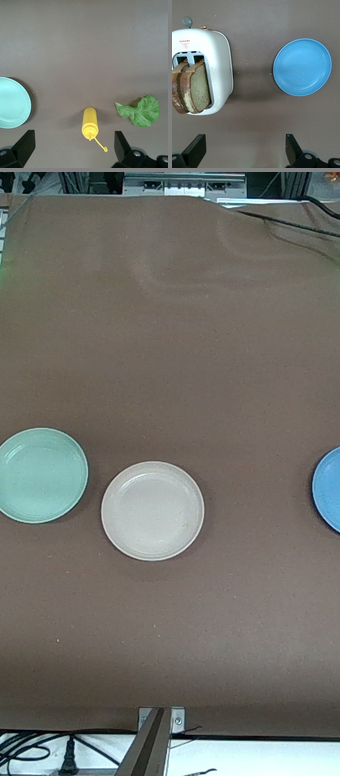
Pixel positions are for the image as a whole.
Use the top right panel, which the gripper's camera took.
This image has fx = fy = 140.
**Question:** Determine whether the blue plate at column 302, row 66 is narrower than 4 inches. Answer in JSON.
**Answer:** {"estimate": false}

**Question:** Could you work out the distance between the blue plate at column 302, row 66 and the white toaster at column 220, row 52, in inches? Answer in JSON.
**Answer:** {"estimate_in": 11}

**Question:** Which is closer to the camera if you compare the white toaster at column 220, row 52 and the blue plate at column 302, row 66? Answer in JSON.
**Answer:** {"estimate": "white toaster"}

